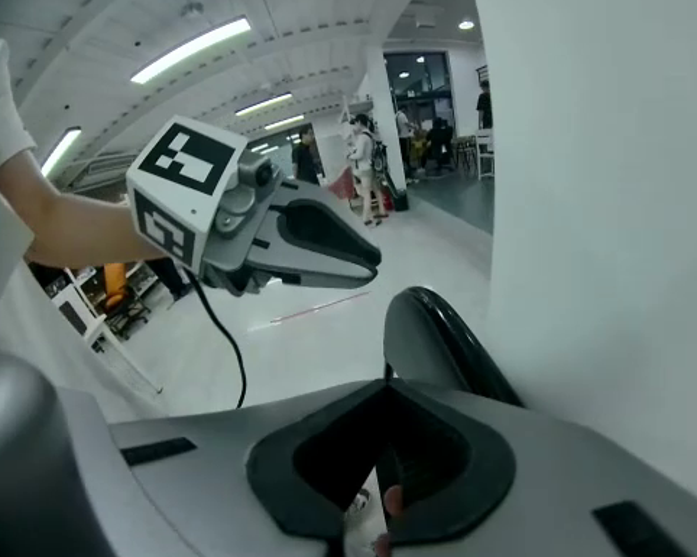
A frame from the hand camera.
Input: For this photo, is the point at (x=475, y=232) or the point at (x=268, y=290) closer to the camera?
Output: The point at (x=475, y=232)
Input: Seen from the camera, which is farther off, the point at (x=266, y=291) or the point at (x=265, y=360)?
Output: The point at (x=266, y=291)
Input: At what distance from the camera does the point at (x=357, y=355) appear? I need it in centimetres. No need to be exact.
Output: 135cm
Input: Which object lies further away from the lens, the point at (x=470, y=200) or the point at (x=395, y=165)?
Output: The point at (x=395, y=165)
Input: I'm wondering how far the point at (x=470, y=200) is from the point at (x=265, y=360). I need it in centimetres. No need to be exact.
Output: 270cm
Input: Estimate, in the real 3D scene, the distance from the point at (x=357, y=355) to the point at (x=266, y=291). I need it in centimetres. No need to be exact.
Output: 146cm
